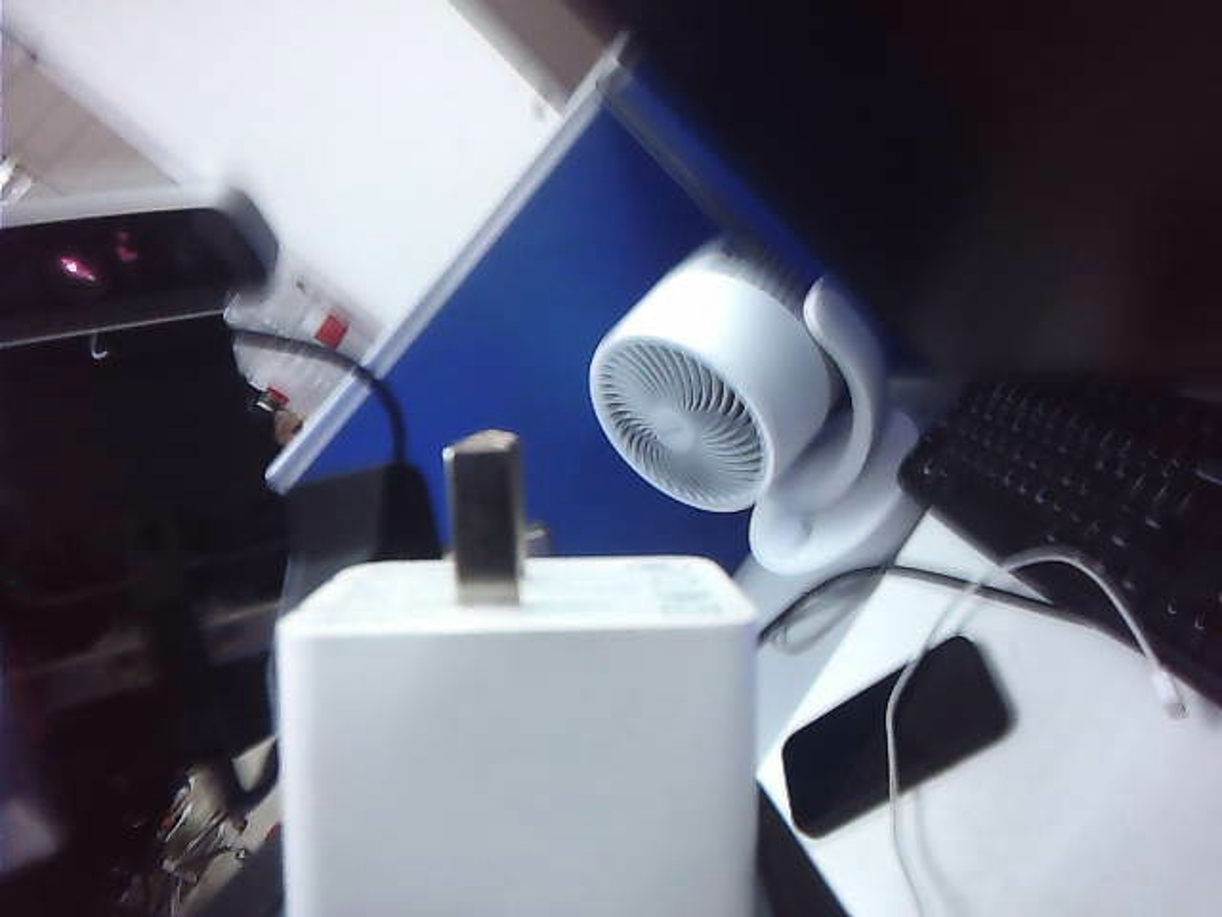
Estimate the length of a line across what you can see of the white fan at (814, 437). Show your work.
Physical span ~ 27.4 cm
Endpoints: (635, 307), (917, 513)
Span in pixels = sqrt((917 - 635)**2 + (513 - 307)**2) = 349 px
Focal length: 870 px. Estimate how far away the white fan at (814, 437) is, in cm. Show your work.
Distance = focal length * physical span / span in pixels = 870 * 27.4 / 349 = 68.3 cm
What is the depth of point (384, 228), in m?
1.578
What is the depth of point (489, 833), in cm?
7.8
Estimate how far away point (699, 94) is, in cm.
44.4
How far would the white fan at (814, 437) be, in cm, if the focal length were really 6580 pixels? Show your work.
Distance = focal length * physical span / span in pixels = 6580 * 27.4 / 349 = 516.6 cm
